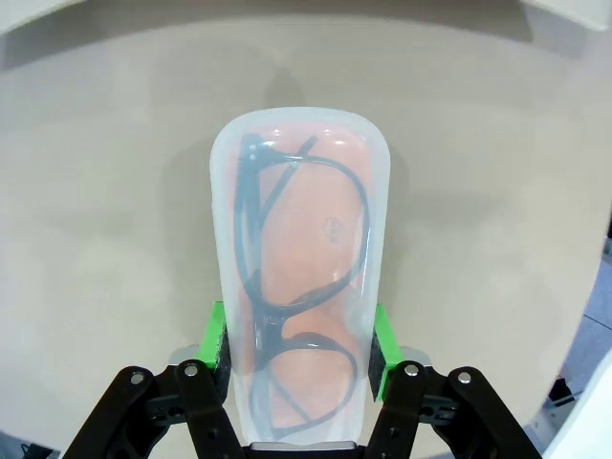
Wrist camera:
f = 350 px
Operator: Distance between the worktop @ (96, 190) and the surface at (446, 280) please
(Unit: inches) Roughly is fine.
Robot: Just about 8 in.
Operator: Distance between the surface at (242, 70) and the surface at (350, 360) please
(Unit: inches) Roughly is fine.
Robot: Just about 5 in.
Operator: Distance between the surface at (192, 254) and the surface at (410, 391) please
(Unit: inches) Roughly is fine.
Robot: Just about 5 in.
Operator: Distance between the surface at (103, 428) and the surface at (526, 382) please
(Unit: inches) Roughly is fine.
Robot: Just about 12 in.
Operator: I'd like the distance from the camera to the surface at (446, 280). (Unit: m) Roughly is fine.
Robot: Around 0.19 m.
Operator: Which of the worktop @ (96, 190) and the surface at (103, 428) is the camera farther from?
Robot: The worktop @ (96, 190) is further.
